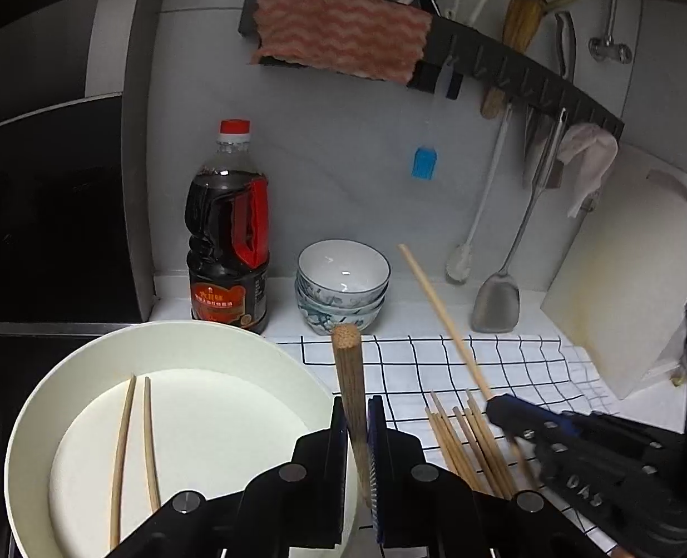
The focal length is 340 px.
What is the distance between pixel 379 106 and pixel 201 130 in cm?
22.4

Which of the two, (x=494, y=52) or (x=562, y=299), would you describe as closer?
(x=494, y=52)

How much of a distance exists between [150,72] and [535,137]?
524 mm

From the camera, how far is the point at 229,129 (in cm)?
30.9

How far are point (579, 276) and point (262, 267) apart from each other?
56.6 centimetres

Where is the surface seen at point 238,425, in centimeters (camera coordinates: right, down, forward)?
(-9.9, 13.3, 28.5)

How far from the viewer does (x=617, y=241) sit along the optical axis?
0.458 metres

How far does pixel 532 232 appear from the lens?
1.791ft

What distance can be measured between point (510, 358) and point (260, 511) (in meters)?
0.483

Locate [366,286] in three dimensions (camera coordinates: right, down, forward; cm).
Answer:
(2.7, 0.9, 39.9)

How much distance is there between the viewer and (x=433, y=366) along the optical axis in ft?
1.369

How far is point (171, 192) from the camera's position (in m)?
0.401

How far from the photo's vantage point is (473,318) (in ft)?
1.656

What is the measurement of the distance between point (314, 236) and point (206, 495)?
0.357 meters

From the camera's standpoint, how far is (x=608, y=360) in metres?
0.458

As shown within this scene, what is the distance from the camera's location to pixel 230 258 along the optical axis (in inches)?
14.18

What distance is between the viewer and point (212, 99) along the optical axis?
0.353m

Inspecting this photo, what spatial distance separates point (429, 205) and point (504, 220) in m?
0.142

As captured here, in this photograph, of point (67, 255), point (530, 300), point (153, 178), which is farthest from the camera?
point (530, 300)

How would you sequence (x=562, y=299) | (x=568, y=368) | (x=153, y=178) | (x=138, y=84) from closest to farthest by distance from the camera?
(x=138, y=84) < (x=153, y=178) < (x=568, y=368) < (x=562, y=299)

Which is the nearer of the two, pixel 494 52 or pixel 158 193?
pixel 494 52

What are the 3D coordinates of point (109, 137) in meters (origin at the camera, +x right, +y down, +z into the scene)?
(-0.240, -0.154, 0.269)
